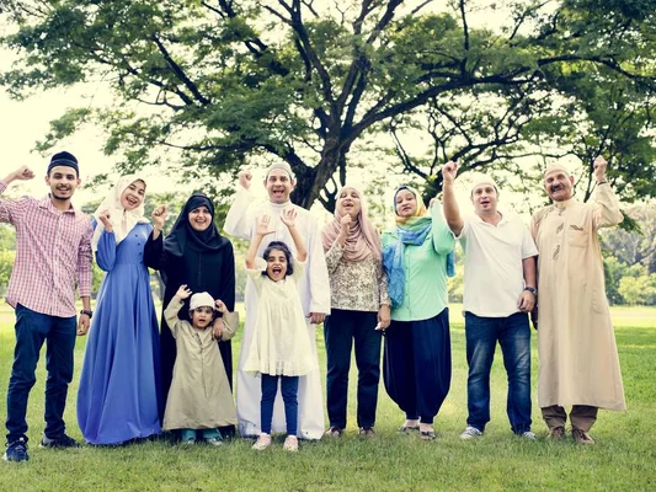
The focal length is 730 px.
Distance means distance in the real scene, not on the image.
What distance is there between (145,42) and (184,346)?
11.3m

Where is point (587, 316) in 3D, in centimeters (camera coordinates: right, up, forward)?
(204, -56, 577)

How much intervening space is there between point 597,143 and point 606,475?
14.9 meters

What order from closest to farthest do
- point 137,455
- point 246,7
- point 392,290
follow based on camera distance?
point 137,455 < point 392,290 < point 246,7

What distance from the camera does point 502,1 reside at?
15.0 m

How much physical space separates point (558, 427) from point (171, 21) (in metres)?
12.4

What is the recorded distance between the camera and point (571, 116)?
17203 mm

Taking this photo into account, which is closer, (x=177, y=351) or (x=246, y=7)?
(x=177, y=351)

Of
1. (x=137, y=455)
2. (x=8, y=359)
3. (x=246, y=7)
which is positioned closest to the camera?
(x=137, y=455)

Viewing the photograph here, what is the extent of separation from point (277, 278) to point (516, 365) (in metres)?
2.04

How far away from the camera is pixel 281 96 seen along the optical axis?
47.6 feet

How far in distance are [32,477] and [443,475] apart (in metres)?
2.60

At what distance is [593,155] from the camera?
18564mm

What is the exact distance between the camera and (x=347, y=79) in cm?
1638

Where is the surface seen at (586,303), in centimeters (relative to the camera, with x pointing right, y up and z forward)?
(203, -45, 577)

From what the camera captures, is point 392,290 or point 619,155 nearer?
point 392,290

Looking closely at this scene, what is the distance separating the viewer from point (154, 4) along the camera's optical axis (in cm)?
1458

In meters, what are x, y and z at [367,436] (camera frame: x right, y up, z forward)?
(0.32, -1.55, 5.94)

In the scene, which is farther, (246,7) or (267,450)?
(246,7)

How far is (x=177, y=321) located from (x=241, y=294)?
217 feet

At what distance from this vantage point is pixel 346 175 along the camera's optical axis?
2142 cm

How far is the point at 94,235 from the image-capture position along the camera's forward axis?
571 centimetres

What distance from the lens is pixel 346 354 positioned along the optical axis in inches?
239
